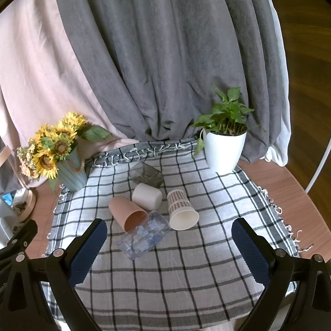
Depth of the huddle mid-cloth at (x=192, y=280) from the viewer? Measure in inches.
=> Around 10.6in.
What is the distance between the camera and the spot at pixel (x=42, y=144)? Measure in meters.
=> Around 0.351m.
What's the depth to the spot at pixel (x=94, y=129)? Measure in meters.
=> Around 0.519m.
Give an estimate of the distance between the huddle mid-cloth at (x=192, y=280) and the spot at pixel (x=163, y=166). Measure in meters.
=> Around 0.398m.
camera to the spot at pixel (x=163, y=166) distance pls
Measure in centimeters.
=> Around 57.8cm.
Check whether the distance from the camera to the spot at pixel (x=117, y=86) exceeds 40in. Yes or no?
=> No.
